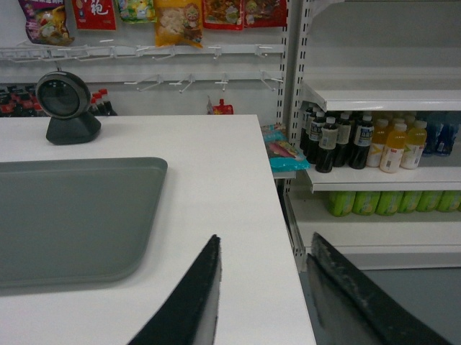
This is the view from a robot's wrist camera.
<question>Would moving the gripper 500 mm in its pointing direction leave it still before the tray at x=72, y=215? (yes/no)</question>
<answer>no</answer>
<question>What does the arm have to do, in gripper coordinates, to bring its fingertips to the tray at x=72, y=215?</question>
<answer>The hand-frame displacement from the fingertips to the tray at x=72, y=215 is 228 mm to the left, 167 mm down and 223 mm forward.</answer>
